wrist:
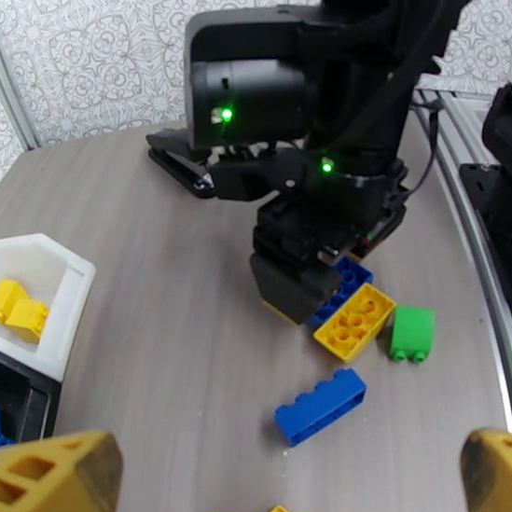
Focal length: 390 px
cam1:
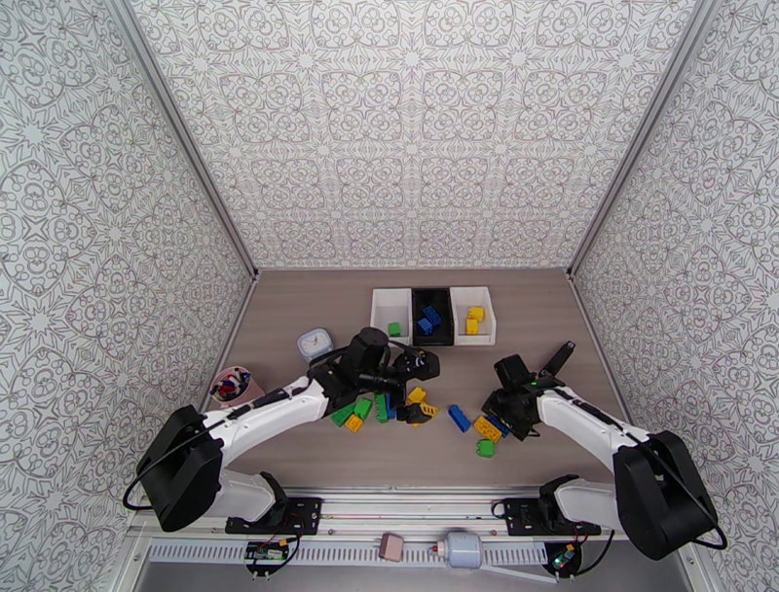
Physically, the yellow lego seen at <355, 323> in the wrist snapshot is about 6.2 cm in length.
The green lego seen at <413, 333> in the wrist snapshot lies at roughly 27.5 cm from the camera.
